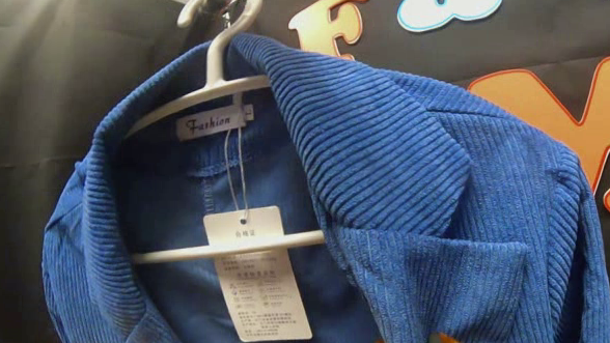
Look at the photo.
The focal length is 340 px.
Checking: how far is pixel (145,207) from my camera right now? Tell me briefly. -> Roughly 206 millimetres from the viewpoint.
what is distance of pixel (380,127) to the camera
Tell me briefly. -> Depth: 137 millimetres.
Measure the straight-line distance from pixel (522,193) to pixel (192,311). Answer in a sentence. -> It's about 228 millimetres.
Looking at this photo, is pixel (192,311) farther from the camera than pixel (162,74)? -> Yes
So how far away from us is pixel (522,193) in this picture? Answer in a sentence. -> I'd estimate 133 millimetres.
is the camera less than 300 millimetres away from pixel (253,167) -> Yes
